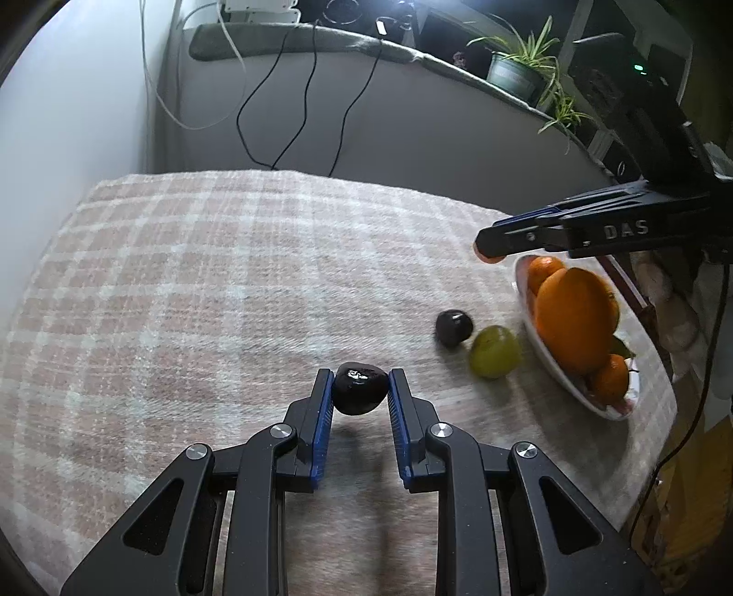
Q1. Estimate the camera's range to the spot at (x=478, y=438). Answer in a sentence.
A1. That's 0.137 m.

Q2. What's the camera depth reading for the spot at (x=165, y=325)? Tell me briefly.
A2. 0.132 m.

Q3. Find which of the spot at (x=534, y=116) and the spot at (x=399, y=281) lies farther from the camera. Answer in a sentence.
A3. The more distant is the spot at (x=534, y=116).

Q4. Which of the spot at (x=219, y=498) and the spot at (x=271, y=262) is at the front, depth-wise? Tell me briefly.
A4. Should be the spot at (x=219, y=498).

